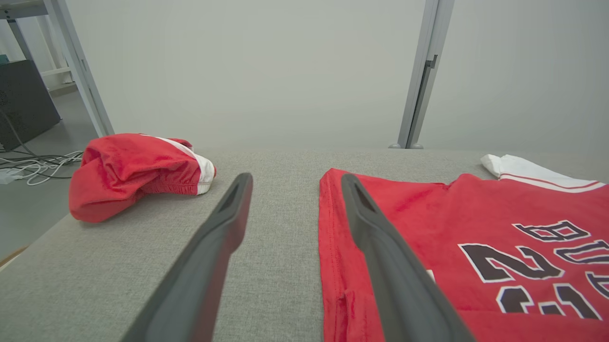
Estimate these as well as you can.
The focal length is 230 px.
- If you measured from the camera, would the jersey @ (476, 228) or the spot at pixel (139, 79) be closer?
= jersey @ (476, 228)
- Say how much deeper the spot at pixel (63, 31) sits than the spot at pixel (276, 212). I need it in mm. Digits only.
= 354
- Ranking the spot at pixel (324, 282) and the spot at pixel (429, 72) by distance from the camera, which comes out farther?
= spot at pixel (429, 72)
